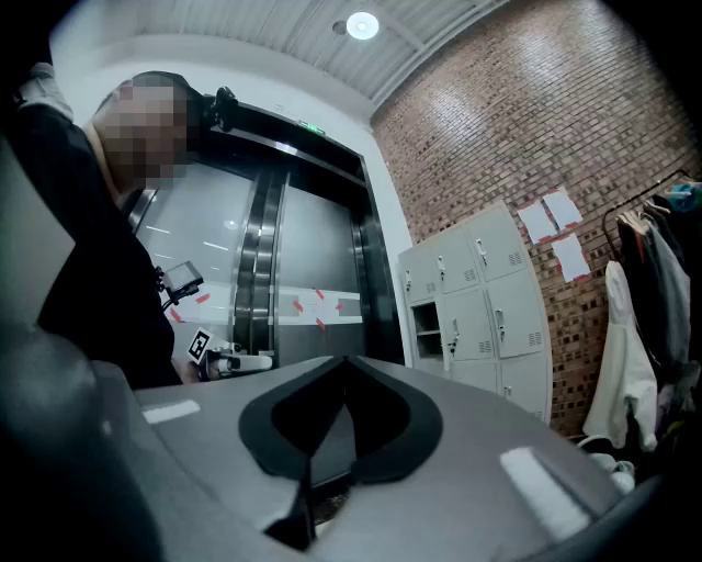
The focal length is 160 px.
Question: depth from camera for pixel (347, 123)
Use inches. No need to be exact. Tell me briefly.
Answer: The depth of pixel (347, 123) is 85 in.

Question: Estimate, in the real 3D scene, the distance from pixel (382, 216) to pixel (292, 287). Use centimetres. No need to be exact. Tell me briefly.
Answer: The segment joining pixel (382, 216) and pixel (292, 287) has a length of 112 cm.

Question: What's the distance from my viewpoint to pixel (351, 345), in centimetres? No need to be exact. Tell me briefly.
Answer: In this image, the depth of pixel (351, 345) is roughly 114 cm.

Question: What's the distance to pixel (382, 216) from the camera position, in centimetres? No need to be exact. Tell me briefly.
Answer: In this image, the depth of pixel (382, 216) is roughly 161 cm.

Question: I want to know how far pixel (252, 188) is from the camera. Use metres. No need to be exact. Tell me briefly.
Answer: Seen from the camera, pixel (252, 188) lies at a depth of 1.07 m.

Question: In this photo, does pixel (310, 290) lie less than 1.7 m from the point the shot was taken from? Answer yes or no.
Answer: yes

